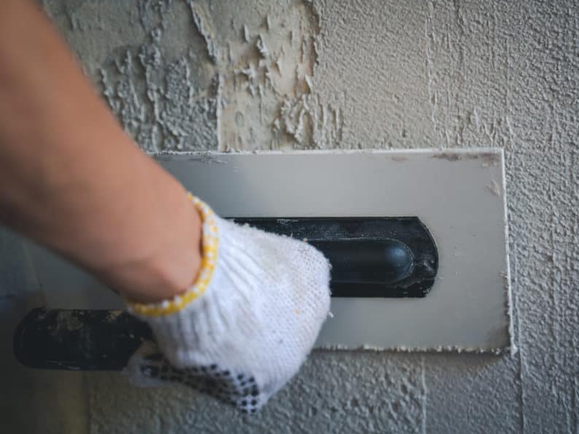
Can you estimate how wide the white knit glove at (x=237, y=316) actually is? Tell me briefly.
Answer:
About 3.8 inches, judging by the image.
To grasp the plastering trowel at (x=358, y=223), what opening width is needed? Tell me briefly.
Answer:
Something like 4.4 inches.
Next: overall length of the plastering trowel at (x=358, y=223). Tell me briefly.
Answer:
I'd guess 11.0 inches.
What would the black handle with plaster stains at (x=336, y=238) measure tip to tip? Tell me briefly.
Answer:
I'd put the black handle with plaster stains at (x=336, y=238) at 9.6 inches.
